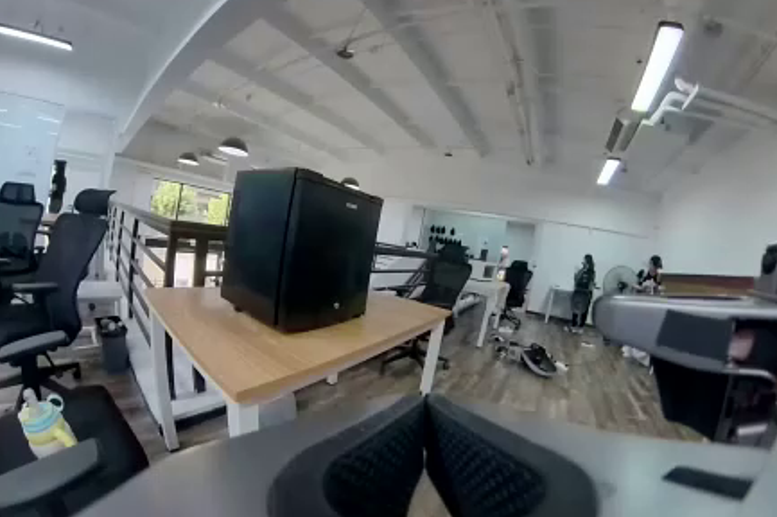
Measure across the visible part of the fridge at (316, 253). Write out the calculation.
True size ≈ 55.6 cm
Edges: (226, 240), (372, 262)
Size in the image = √((372 − 226)² + (262 − 240)²) = 148 px
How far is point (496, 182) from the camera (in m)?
6.32
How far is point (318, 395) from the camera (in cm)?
175.5
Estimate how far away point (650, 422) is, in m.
1.80
